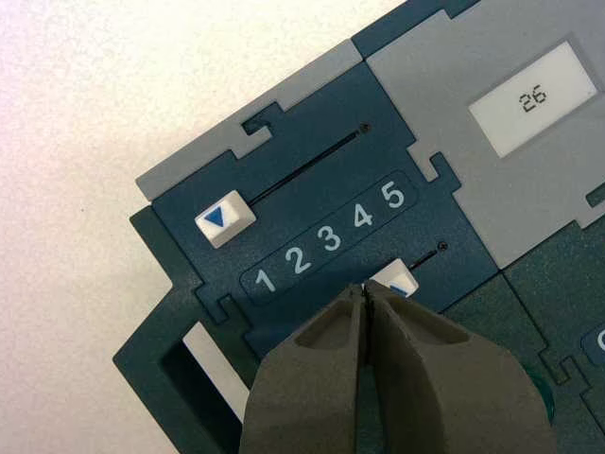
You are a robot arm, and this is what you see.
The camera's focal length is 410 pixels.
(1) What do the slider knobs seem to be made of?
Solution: They seem to be made of white plastic.
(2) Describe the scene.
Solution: A dark gripper reaches over a board made of interlocking blue, grey and dark green panels on a pale surface. The blue panel has two white sliders with blue triangle markings and a printed scale between them. A small screen sits on the grey panel at the upper right.
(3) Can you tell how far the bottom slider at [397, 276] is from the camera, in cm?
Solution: 15.5
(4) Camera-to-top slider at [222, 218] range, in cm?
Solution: 14.5
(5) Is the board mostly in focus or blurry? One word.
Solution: Focus
